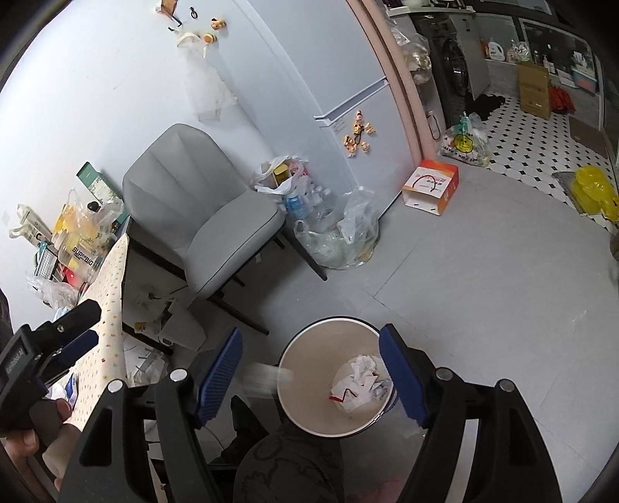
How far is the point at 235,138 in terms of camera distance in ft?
3.491

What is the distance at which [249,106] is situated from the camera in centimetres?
91.7

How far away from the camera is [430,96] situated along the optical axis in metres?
0.954

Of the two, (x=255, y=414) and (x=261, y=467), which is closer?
(x=261, y=467)

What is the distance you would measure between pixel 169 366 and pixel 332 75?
1748 millimetres

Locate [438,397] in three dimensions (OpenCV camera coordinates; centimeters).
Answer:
(4.2, 4.3, 6.1)

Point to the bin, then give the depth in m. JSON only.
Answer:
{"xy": [294, 406], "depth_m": 0.432}

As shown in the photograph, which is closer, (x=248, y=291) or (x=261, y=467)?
(x=261, y=467)

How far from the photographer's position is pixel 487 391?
59mm

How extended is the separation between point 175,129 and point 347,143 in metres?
0.762

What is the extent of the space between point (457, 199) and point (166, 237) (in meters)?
1.365

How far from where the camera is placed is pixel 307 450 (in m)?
0.315

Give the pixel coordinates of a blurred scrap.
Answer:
[267,377]

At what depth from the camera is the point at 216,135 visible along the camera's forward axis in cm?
100.5

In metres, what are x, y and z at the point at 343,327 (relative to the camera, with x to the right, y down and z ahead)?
(0.072, 0.132, 0.487)

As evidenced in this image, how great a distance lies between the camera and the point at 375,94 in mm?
771

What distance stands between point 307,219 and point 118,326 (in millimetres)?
824

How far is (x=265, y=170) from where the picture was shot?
114.6 cm

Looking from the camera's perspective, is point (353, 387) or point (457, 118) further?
point (457, 118)
